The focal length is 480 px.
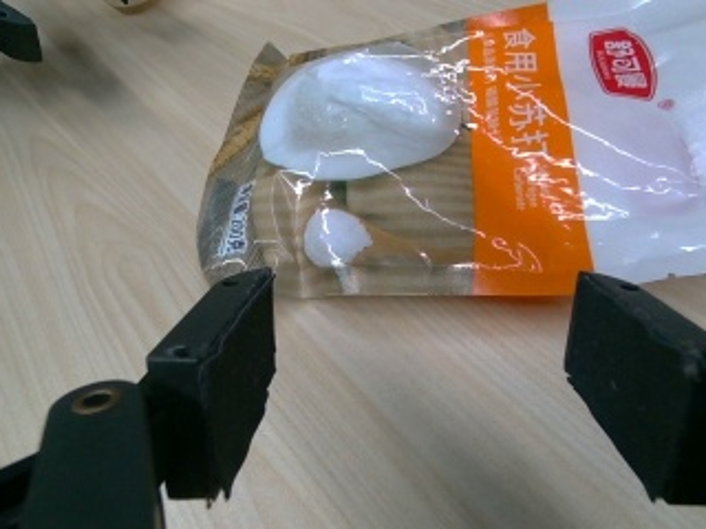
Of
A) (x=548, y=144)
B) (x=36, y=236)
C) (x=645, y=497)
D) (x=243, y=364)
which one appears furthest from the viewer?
(x=36, y=236)

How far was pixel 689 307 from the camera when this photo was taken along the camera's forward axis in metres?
0.143

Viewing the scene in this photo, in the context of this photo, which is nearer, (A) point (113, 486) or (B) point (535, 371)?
(A) point (113, 486)

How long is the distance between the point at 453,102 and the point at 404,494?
149 mm

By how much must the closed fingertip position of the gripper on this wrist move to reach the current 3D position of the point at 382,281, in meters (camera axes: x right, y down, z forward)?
(-0.004, -0.001, 0.046)

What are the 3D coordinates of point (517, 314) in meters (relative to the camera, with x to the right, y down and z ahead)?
(0.054, 0.016, 0.155)

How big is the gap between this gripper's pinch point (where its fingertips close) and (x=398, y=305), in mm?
57

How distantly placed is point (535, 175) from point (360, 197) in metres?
0.063

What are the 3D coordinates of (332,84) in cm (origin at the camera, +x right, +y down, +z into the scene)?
(-0.9, -7.9, 21.1)

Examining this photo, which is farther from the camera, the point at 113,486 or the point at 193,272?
the point at 193,272

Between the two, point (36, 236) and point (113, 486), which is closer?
point (113, 486)

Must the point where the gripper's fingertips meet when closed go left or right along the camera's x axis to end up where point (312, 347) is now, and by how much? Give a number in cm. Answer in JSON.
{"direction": "left", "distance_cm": 2.8}

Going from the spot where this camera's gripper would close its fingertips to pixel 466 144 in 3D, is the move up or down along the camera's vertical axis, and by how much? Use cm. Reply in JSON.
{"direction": "up", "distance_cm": 5.3}

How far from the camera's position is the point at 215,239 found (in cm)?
18.4

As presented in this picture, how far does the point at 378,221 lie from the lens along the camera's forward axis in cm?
16.6

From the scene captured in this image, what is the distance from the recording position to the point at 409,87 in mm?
202

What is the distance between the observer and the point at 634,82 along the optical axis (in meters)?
0.178

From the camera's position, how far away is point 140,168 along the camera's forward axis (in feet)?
0.814

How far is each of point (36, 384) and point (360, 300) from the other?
127mm

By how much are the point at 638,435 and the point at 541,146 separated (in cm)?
12.4

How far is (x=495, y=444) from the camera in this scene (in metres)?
0.135

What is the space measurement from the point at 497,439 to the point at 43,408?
16.0cm

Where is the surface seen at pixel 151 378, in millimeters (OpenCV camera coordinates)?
(-28, 16, 67)

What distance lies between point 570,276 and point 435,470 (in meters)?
0.071

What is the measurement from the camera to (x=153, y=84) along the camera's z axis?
29.2cm

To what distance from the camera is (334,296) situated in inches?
6.90

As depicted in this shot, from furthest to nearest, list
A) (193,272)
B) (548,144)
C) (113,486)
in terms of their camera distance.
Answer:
1. (193,272)
2. (548,144)
3. (113,486)
